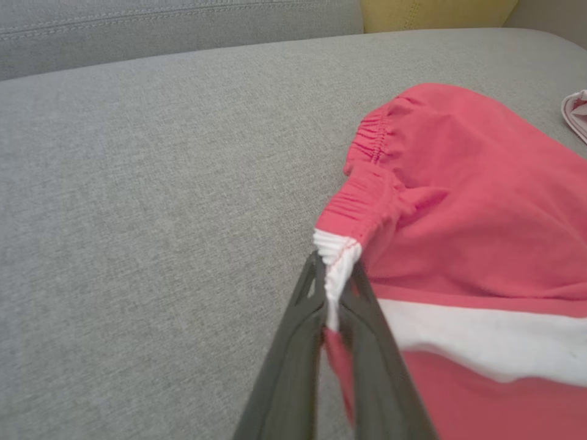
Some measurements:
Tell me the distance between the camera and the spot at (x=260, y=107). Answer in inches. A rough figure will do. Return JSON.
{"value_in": 8}
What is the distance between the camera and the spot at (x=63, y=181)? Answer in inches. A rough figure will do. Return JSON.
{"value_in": 7}
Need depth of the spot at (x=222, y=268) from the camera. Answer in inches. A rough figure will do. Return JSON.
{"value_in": 6}
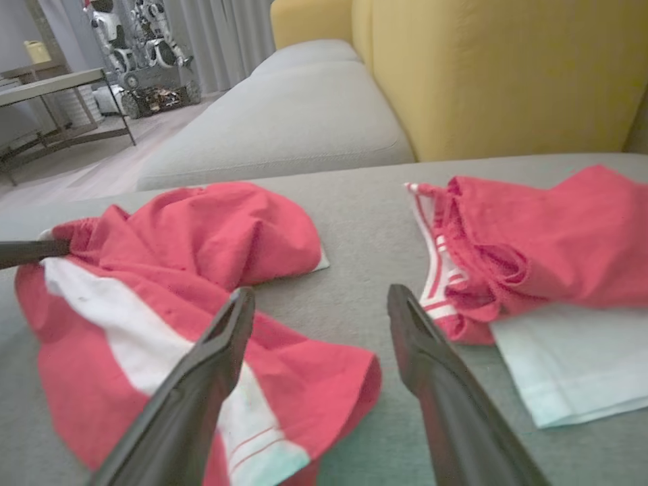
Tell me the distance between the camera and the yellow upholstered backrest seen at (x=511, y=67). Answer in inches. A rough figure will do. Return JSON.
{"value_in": 19}
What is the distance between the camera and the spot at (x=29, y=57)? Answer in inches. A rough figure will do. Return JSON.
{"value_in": 106}
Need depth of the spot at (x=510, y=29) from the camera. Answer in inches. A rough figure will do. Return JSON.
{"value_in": 18}
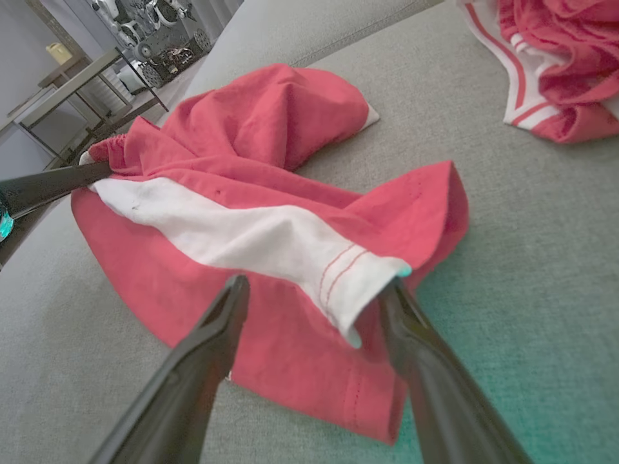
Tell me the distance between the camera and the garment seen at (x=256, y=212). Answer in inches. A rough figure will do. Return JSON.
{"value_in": 5}
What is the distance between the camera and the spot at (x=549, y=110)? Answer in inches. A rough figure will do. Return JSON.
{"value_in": 6}
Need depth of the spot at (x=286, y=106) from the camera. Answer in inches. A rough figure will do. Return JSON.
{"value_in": 8}
